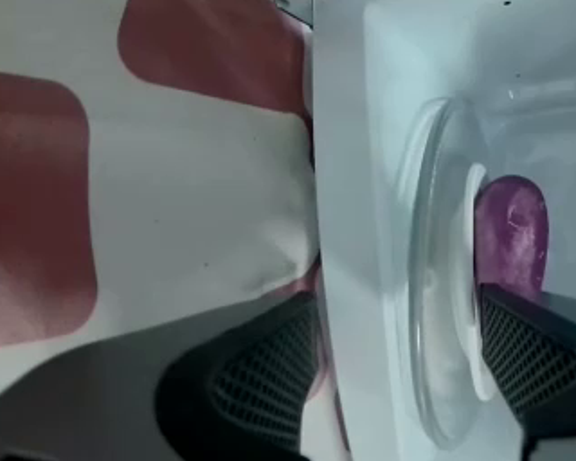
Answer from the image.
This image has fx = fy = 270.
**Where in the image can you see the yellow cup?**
This photo doesn't show any yellow cup.

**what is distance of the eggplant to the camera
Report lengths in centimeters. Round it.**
11 centimeters

